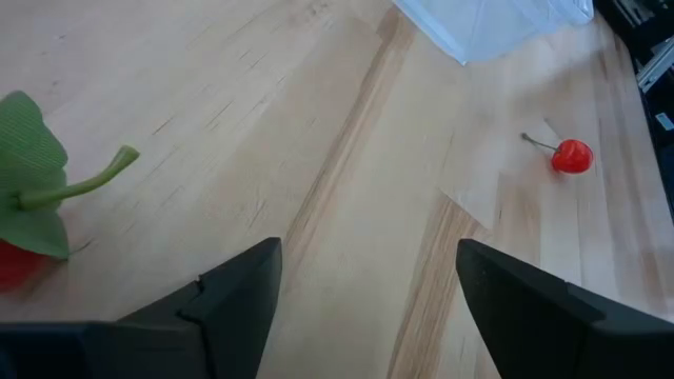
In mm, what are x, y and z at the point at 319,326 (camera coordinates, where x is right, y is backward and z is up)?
(-7, -122, -48)

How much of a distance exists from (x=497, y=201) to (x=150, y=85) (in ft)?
0.63

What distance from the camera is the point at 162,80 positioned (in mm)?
126

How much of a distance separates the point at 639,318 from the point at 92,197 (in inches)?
5.25

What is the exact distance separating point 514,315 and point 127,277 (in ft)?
0.33

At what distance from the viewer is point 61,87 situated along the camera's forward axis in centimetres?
10.7

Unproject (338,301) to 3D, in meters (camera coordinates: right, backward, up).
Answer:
(-0.001, -0.129, -0.041)

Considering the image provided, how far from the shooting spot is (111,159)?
0.351 feet

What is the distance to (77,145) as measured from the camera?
10.3 centimetres

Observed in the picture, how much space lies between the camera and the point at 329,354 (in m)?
0.12

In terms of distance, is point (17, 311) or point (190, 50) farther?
point (190, 50)

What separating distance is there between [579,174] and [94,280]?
13.07 inches

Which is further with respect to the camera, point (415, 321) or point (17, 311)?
point (415, 321)

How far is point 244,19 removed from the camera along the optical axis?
0.16 m

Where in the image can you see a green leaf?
[20,214]

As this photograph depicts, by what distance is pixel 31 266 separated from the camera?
0.280ft

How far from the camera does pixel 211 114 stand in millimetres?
131
